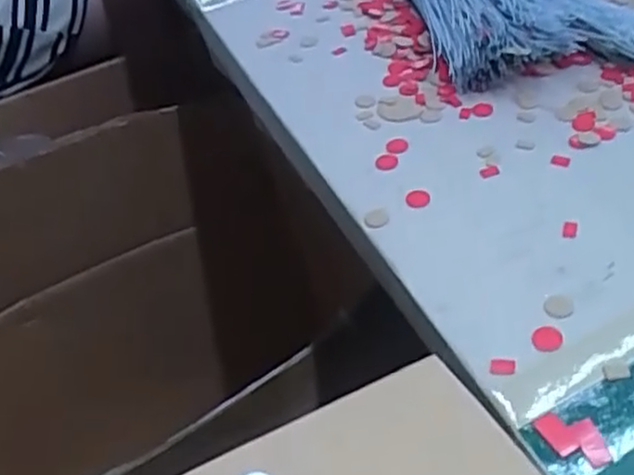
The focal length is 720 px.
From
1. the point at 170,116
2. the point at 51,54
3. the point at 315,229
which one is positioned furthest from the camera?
the point at 51,54

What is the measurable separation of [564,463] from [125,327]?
857mm

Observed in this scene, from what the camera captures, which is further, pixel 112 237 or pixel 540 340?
pixel 112 237

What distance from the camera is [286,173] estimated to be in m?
0.91

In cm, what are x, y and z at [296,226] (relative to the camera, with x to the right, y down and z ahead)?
(-2.5, -1.5, 97.6)

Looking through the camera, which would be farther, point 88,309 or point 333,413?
point 88,309

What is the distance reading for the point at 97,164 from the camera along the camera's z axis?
36.59 inches

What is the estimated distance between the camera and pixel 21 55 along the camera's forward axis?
130.6cm

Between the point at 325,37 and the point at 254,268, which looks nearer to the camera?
the point at 325,37

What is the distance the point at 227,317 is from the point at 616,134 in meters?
0.75

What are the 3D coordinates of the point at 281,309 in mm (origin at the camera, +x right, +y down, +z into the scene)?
(-48, 103, 1065)

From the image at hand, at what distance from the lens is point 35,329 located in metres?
1.04

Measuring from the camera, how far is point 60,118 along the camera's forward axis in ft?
3.86

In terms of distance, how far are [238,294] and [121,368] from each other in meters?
0.20

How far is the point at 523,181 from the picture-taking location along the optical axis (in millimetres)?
405

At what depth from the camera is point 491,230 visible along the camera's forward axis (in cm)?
38.1

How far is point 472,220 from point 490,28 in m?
0.16

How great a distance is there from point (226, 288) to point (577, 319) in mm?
769

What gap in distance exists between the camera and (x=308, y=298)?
1.05 m

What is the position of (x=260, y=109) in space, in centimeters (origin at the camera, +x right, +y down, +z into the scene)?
(-3.8, -9.0, 51.1)

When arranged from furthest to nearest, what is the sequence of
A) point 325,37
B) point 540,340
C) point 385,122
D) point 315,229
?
1. point 315,229
2. point 325,37
3. point 385,122
4. point 540,340

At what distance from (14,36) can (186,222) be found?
0.54 metres

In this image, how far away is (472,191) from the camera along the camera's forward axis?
0.41 metres
